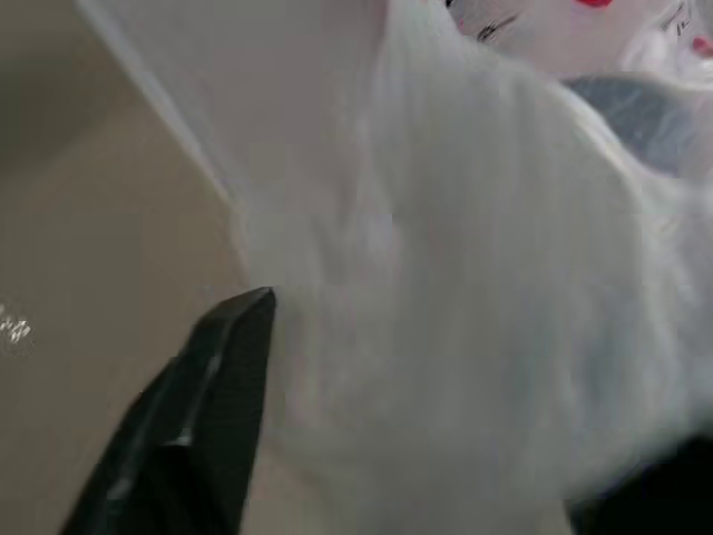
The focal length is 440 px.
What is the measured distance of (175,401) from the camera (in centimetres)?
6.6

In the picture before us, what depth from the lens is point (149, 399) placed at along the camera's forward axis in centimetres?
6.7

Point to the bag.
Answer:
(469, 280)

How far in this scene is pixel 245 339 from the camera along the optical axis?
0.270 feet

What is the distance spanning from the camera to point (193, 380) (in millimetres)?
68

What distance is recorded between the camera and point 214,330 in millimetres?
77

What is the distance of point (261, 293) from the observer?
9.8 centimetres

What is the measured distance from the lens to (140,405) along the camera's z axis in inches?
2.61
